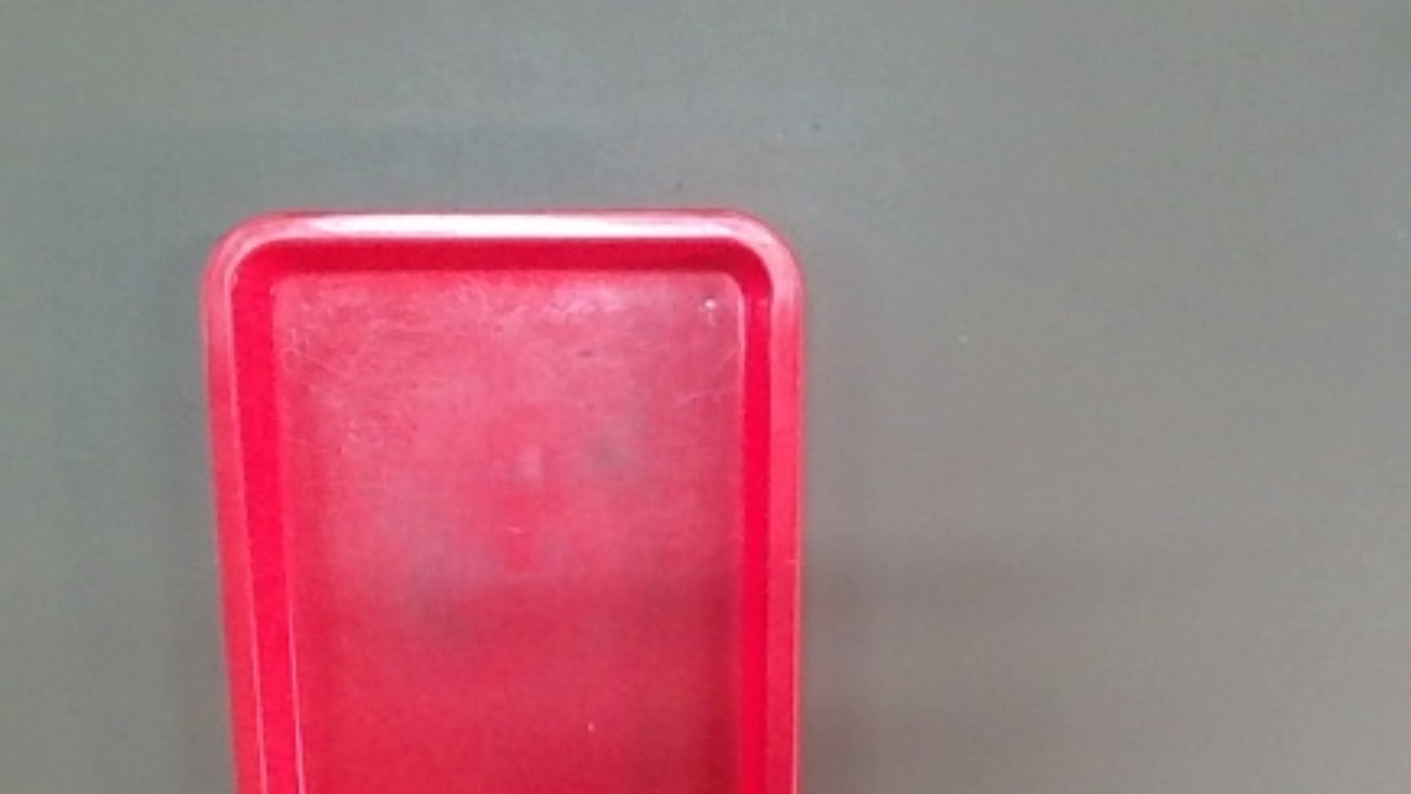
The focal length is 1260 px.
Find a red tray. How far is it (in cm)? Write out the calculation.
Pixel: (505, 434)
Edge pixels: (222, 570), (797, 565)
Size in pixels = sqrt((797 - 222)^2 + (570 - 565)^2) = 575 px
Physical size ≈ 26.4 cm
Distance = focal length * physical size / size in pixels = 1260 * 26.4 / 575 = 57.9 cm
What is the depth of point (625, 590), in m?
0.606
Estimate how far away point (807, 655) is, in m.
0.616
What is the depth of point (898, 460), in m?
0.599
